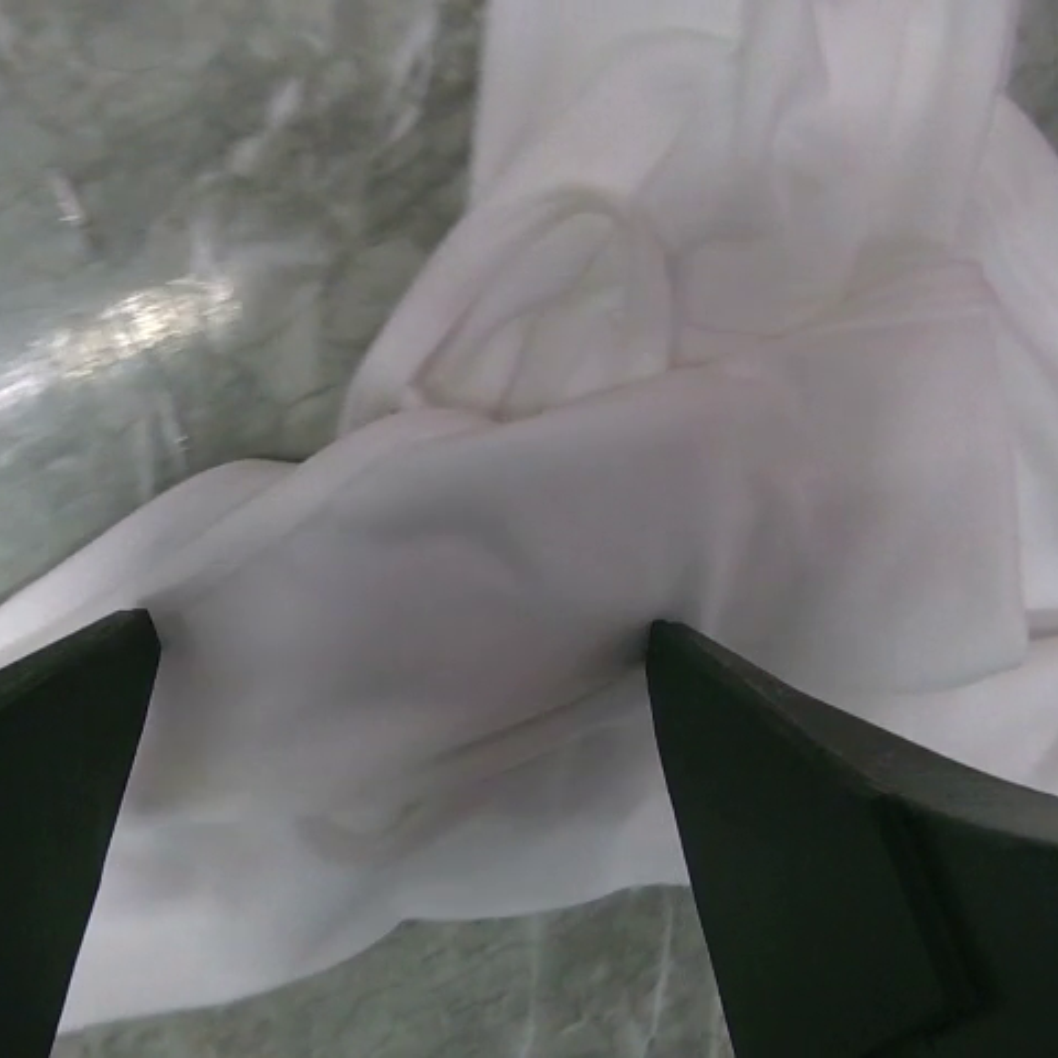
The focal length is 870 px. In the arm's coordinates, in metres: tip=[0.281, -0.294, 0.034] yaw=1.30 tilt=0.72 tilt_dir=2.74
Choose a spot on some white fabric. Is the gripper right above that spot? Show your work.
White fabric: at (761, 362)
Going straight down, the gripper lands at: (399, 637)
Gap right in the picture: about 0.059 m
Gap up in the picture: about 0.048 m
Picture right, in the arm's axes = (cos(yaw), sin(yaw)) = (cos(1.30), sin(1.30)) = (0.267, 0.964)
Picture up, in the arm's axes = (-sin(yaw), cos(yaw)) = (-0.964, 0.267)
Move = gap right * picture right + gap up * picture up = 0.059 * (0.267, 0.964) + 0.048 * (-0.964, 0.267) = (-0.031, 0.070) m
Target = tip + move = (0.281, -0.294) + (-0.031, 0.070) = (0.250, -0.224) m
Length of the move = sqrt((-0.031)^2 + 0.070^2) = 0.077 m
Lined up (within 0.02 m)? 0.077 >= 0.02, so no
